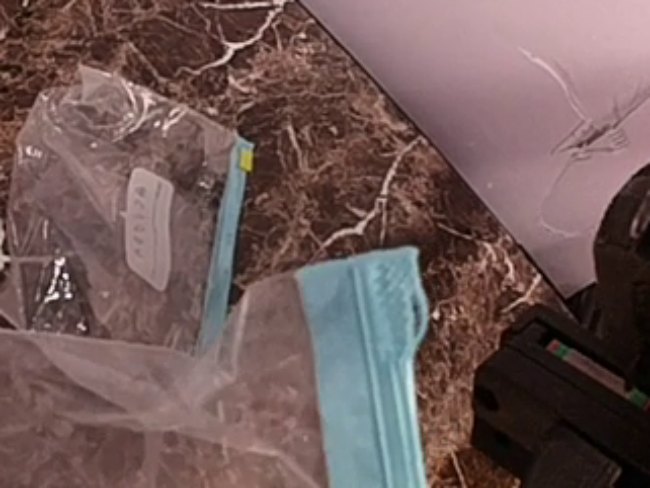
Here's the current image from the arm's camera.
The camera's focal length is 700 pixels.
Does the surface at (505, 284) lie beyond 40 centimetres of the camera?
Yes
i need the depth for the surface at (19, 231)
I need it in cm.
33 centimetres
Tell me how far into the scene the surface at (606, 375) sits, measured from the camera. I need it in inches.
6 inches
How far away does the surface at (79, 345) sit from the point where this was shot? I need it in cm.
33 centimetres
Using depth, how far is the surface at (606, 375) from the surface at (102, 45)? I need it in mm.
396 millimetres
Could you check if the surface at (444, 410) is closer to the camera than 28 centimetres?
No
